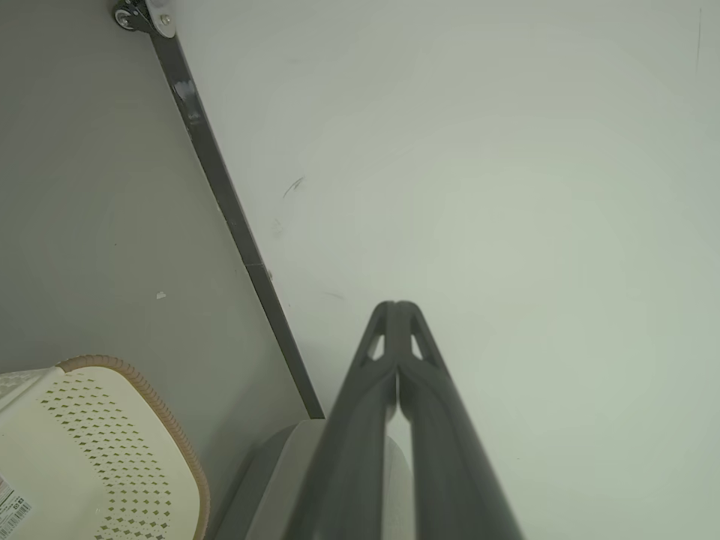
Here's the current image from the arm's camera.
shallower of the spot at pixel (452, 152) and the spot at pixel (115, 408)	the spot at pixel (115, 408)
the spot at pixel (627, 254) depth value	64 centimetres
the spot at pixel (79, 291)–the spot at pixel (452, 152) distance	60 centimetres
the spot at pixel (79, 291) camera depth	51 centimetres
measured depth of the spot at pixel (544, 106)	56 centimetres
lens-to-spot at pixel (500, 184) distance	64 centimetres
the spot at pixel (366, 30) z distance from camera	56 centimetres
